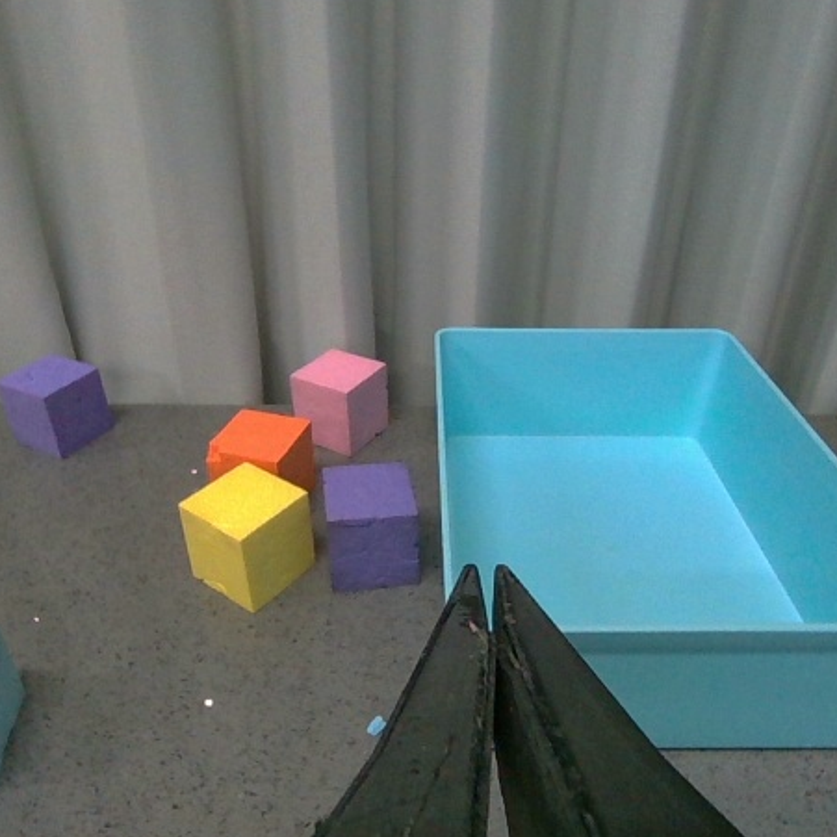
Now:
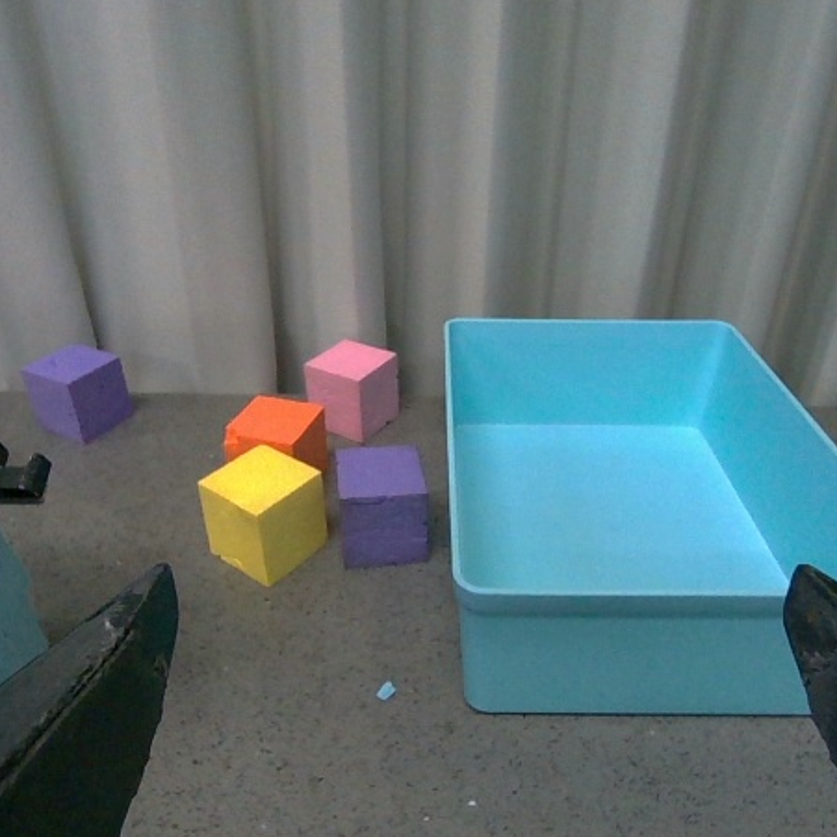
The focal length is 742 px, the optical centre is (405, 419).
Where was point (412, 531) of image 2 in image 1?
[403, 553]
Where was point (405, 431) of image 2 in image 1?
[395, 443]
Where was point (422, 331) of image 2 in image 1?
[412, 338]
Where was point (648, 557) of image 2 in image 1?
[647, 578]
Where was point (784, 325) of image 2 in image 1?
[782, 332]
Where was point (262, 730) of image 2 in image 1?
[246, 770]
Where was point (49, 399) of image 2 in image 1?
[25, 413]
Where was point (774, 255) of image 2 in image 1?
[773, 260]
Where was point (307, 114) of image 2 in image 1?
[291, 116]
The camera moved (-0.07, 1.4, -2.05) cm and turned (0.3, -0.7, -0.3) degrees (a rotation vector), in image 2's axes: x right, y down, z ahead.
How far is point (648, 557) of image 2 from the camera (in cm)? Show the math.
In image 1: (647, 578)
Lens distortion: small
With the camera's turn undone = (647, 578) rotated by (-0.3, 0.7, 0.3) degrees = (657, 584)
Disparity in y = 584 - 557 = 27 px
Pixels from centre = 584 - 419 = 165 px
Depth = (focal length * move down - pixels from centre * move ahead) / disparity = (742 * 1.4 - 165 * (-2.05)) / 27 = (1038.8 - (-338.25)) / 27 = 1377.05 / 27 = 51.0 cm
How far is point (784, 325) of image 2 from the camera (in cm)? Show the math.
In image 1: (782, 332)
Lens distortion: small
With the camera's turn undone = (782, 332) rotated by (-0.3, 0.7, 0.3) degrees = (794, 337)
Disparity in y = 337 - 325 = 12 px
Pixels from centre = 337 - 419 = -82 px
Depth = (focal length * move down - pixels from centre * move ahead) / disparity = (742 * 1.4 - (-82) * (-2.05)) / 12 = (1038.8 - 168.1) / 12 = 870.7 / 12 = 72.6 cm
